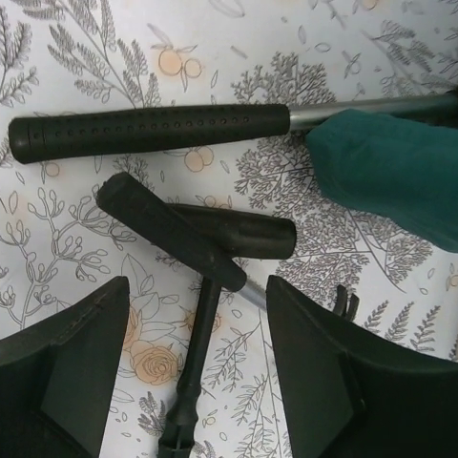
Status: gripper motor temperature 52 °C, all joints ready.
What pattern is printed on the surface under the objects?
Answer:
Line-drawn leaves, branches and flowers
The gripper tips — how far from the point at pixel x=152, y=129 in cm?
Answer:
7.1 cm
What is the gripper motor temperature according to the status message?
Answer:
52 °C
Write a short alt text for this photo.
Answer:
Black-handled items and a teal object lie on a botanical-print surface in front of a dark gripper.
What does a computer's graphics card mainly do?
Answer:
It processes and produces the images shown on the screen.
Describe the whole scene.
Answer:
Several items with black handles lie on a pale surface printed with plants, some of them crossing over each other. A teal item sits at the right, partly covering a silver shaft. Two dark gripper fingers reach in from the bottom of the view.
